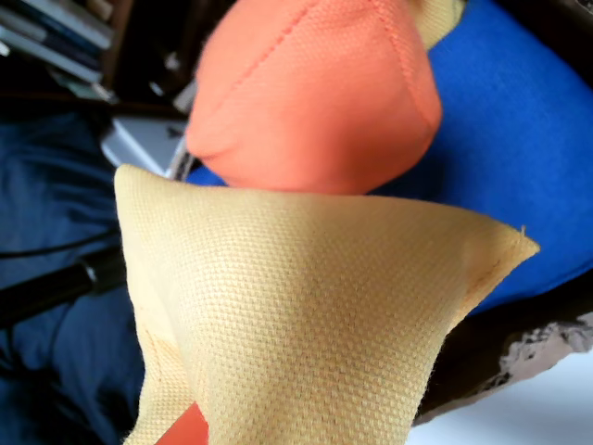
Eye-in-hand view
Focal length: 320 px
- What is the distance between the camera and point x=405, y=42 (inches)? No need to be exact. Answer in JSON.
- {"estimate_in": 3}
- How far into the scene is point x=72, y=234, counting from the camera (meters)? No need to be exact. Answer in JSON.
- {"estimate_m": 0.43}
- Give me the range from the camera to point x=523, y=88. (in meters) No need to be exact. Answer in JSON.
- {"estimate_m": 0.09}
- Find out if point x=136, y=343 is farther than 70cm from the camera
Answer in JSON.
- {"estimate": false}
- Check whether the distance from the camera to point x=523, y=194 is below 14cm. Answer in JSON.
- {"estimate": true}
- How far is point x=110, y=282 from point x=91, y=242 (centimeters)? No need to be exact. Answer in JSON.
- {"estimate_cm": 25}
